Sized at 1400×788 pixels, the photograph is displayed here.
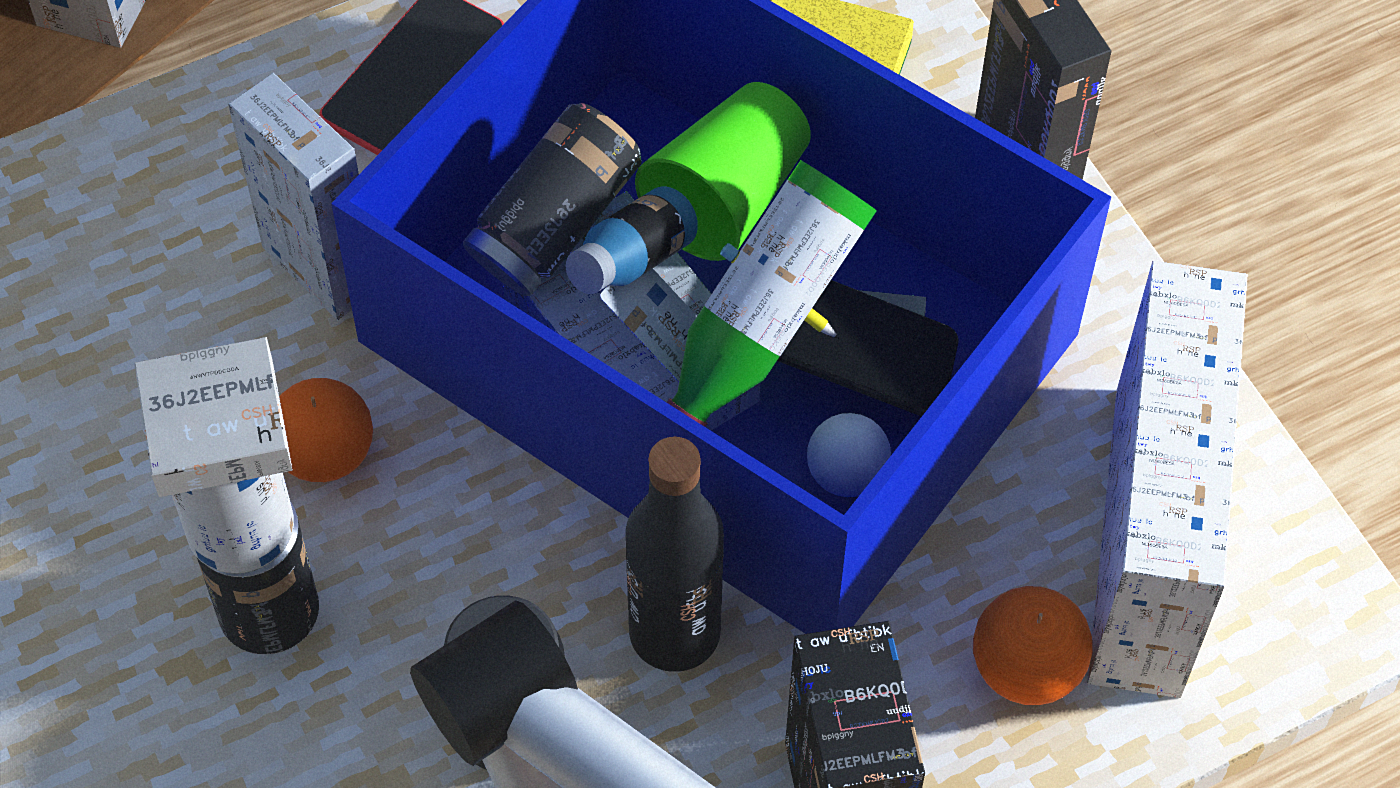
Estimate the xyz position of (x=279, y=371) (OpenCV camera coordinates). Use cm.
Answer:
(-29.0, -1.5, 187.4)

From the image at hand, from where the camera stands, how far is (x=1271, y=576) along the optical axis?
5.905 ft

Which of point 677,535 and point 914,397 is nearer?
point 677,535

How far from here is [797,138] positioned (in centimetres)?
184.2

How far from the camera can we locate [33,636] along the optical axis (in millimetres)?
1771

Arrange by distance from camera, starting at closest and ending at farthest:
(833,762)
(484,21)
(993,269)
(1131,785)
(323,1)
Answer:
1. (833,762)
2. (1131,785)
3. (993,269)
4. (484,21)
5. (323,1)

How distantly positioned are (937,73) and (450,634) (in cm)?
61.8

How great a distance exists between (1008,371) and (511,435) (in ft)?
1.110

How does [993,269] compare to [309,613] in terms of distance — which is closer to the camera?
[309,613]

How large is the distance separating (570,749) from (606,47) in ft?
2.185

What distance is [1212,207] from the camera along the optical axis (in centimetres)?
270.6

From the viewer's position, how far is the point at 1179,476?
1.651 m

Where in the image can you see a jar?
[553, 198]

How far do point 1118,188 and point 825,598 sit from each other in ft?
3.642

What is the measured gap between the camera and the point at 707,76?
6.330ft

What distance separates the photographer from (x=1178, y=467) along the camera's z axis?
1654 millimetres

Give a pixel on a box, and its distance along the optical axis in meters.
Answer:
[295,186], 1.775 meters

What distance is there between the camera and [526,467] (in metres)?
1.837

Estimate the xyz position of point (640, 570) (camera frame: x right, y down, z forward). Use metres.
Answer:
(-0.036, 0.107, 1.654)
